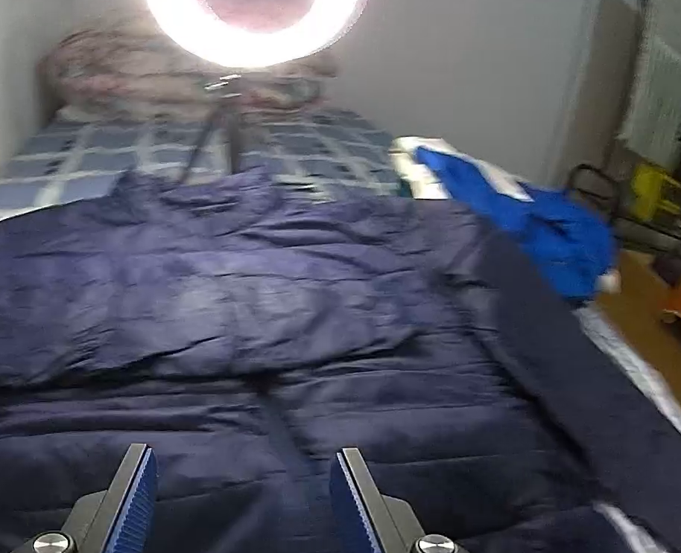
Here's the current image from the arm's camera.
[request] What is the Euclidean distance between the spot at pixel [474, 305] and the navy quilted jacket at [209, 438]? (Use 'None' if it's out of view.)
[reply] 300 millimeters.
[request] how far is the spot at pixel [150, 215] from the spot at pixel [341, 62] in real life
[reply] 1371 millimeters.
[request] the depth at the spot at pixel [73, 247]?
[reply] 456 millimeters.
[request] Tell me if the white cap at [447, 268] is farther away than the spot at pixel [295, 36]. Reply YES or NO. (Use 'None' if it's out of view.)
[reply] None
